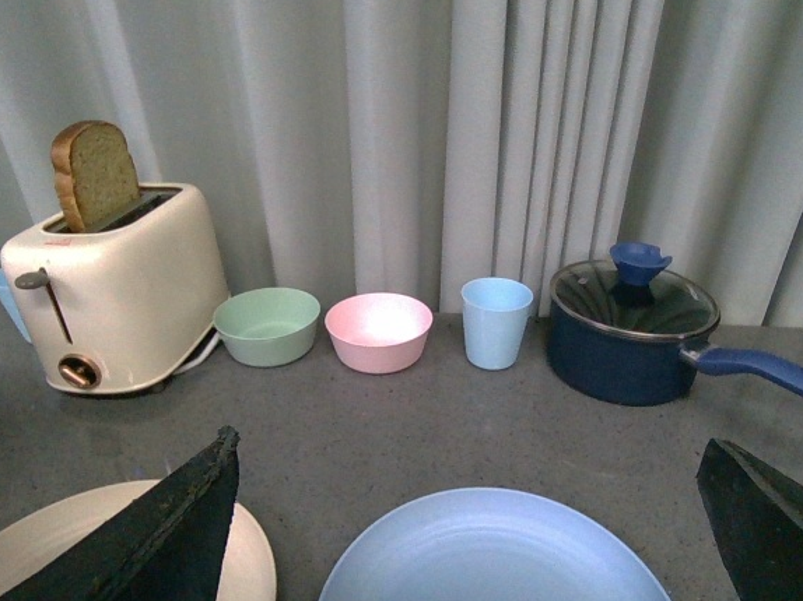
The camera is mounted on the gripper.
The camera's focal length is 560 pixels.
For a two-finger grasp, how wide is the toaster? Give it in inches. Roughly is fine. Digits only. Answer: 8
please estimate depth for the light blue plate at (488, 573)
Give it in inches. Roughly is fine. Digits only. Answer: 15
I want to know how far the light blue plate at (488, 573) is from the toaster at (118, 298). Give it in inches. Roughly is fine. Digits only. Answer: 16
